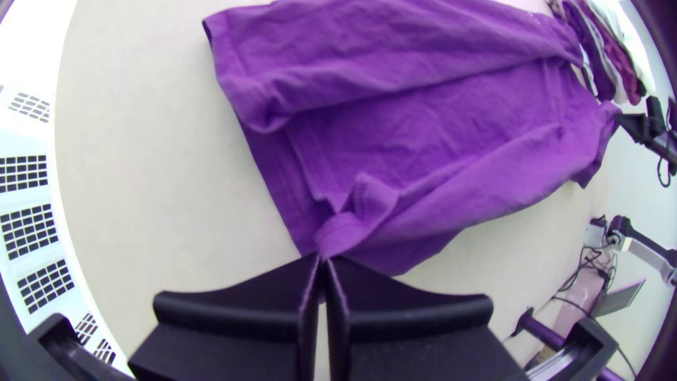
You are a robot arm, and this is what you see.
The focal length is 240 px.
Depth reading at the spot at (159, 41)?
152 mm
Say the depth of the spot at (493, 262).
242 mm
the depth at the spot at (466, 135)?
196 mm
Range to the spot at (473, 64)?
183 mm
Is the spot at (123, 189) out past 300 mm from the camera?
nope
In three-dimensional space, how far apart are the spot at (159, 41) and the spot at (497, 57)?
349 mm
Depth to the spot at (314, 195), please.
183 mm
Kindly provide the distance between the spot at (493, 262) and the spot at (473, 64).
234 mm
